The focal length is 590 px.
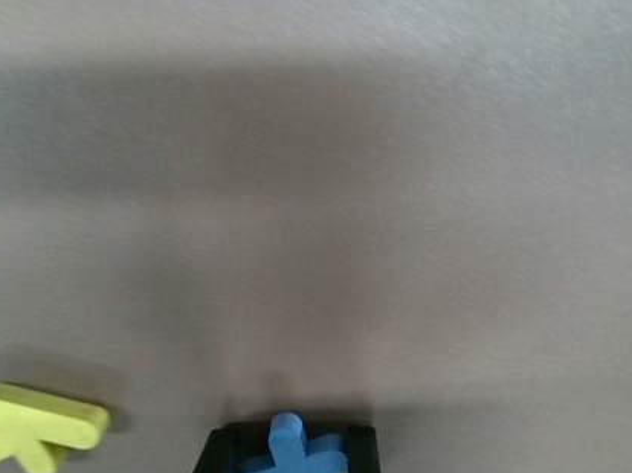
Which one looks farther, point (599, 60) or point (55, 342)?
point (55, 342)

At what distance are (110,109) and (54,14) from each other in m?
0.023

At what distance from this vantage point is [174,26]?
0.130m

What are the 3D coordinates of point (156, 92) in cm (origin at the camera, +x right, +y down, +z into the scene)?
(-3.6, -3.2, 13.4)

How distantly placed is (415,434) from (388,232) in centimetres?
5.6

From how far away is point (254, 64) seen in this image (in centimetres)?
13.1

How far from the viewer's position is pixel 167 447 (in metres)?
0.158

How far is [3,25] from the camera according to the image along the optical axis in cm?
13.1

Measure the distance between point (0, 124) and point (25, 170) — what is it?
0.037ft

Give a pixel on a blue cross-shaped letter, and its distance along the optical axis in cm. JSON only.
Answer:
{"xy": [292, 467], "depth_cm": 15.0}

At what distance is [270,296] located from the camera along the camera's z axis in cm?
14.6

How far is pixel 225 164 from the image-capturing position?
0.137 metres

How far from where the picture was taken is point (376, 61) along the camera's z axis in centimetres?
13.0

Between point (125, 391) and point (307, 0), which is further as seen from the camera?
point (125, 391)

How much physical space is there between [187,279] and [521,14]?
98 millimetres

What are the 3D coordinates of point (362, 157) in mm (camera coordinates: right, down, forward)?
(11, -18, 136)

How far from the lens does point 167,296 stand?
0.481 feet
